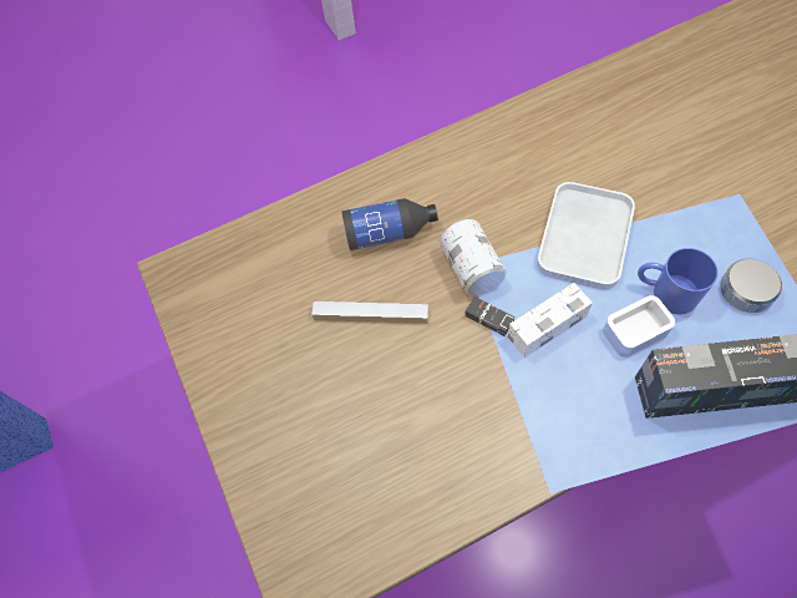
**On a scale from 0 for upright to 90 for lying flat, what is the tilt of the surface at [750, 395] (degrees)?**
0

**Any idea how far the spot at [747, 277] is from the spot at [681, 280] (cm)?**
9.7

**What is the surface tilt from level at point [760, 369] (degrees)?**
0

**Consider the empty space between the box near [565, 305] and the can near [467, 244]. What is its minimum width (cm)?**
7.7

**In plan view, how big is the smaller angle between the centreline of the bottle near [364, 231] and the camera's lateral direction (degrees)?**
11

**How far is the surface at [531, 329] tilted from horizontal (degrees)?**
0

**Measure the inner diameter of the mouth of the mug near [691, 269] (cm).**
7.3

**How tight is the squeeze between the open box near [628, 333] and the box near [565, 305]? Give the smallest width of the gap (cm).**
3.1

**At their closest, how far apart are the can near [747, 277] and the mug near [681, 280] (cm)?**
3.4

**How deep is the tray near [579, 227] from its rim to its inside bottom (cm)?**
1.7

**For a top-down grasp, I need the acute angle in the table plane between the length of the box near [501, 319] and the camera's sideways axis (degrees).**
32

